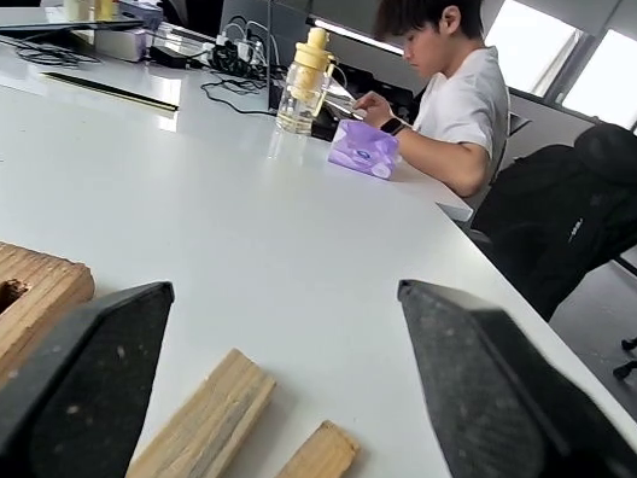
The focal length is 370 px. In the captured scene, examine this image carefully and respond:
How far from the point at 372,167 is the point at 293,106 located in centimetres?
20.4

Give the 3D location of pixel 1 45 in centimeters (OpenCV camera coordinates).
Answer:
(-55.7, -34.1, 64.0)

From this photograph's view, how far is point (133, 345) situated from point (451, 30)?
3.546ft

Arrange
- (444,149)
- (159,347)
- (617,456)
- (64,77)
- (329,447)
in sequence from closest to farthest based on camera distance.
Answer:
1. (617,456)
2. (159,347)
3. (329,447)
4. (64,77)
5. (444,149)

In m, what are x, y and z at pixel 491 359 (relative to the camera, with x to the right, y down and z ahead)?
(0.029, 0.020, 0.061)

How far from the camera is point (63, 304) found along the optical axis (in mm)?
172

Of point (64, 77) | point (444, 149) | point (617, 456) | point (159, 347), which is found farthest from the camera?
point (444, 149)

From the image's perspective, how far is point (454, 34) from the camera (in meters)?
0.954

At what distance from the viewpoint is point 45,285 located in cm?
17.2

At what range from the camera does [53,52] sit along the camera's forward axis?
694 mm

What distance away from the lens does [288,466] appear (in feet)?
0.473

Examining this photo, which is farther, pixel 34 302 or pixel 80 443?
pixel 34 302

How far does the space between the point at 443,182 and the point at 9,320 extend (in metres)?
0.799

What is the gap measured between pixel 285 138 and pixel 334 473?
0.639 meters

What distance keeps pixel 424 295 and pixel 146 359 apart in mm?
67

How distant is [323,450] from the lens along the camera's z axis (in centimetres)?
15.5

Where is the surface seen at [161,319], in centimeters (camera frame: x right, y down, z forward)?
(-4.1, 2.1, 9.1)

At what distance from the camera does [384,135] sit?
647 mm

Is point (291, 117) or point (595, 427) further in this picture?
point (291, 117)

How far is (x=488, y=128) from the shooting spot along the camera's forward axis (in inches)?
33.76

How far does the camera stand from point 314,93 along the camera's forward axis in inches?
28.66

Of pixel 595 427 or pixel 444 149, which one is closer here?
pixel 595 427

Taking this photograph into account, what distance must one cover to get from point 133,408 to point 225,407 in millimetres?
91
